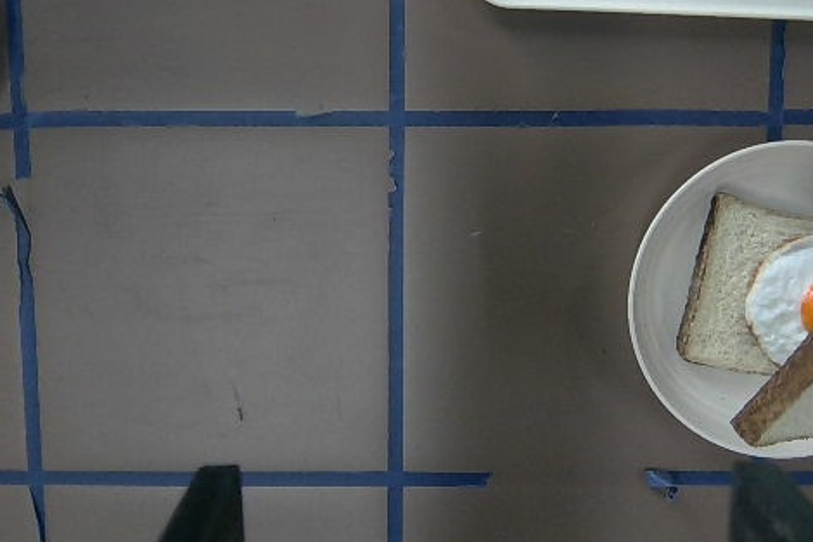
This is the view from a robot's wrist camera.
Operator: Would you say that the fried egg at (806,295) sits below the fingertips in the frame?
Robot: No.
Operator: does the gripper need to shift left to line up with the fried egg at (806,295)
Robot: No.
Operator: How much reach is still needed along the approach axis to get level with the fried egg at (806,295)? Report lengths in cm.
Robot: 32.9 cm.
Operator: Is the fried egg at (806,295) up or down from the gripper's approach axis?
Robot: Down.
